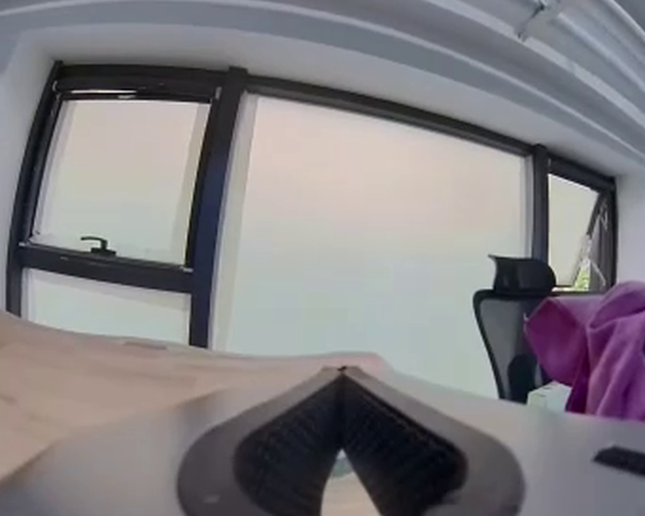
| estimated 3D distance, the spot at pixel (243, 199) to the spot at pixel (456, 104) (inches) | 39.9 |
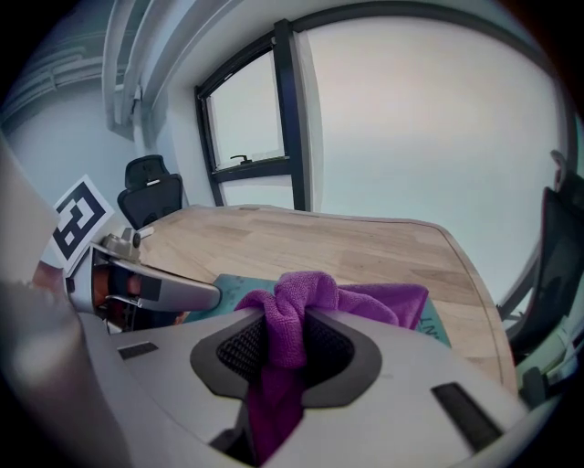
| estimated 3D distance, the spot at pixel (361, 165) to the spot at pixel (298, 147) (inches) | 12.9 |
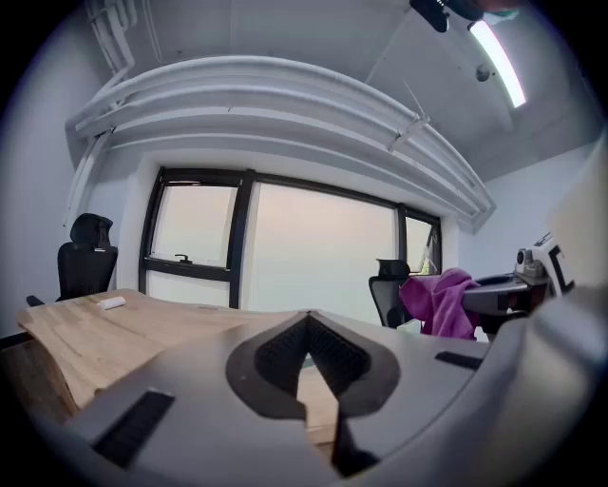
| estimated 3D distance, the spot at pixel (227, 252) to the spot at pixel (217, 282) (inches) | 10.3 |
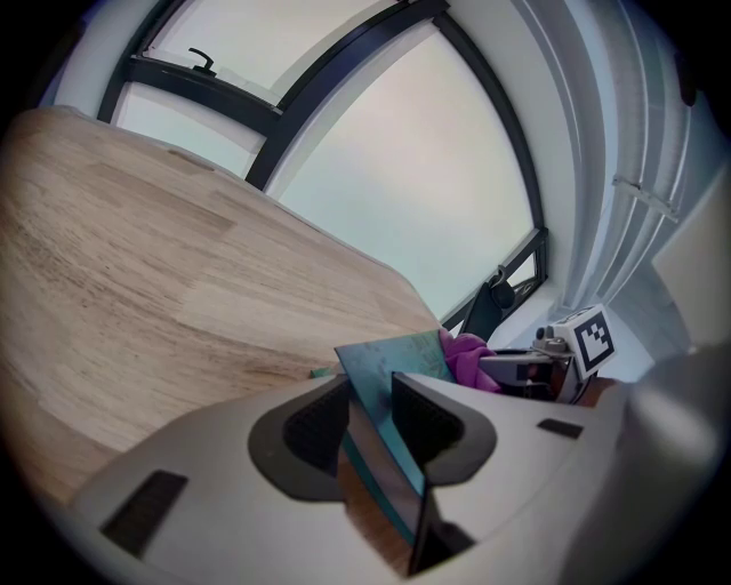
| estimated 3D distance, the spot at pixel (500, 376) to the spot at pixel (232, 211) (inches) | 15.8 |
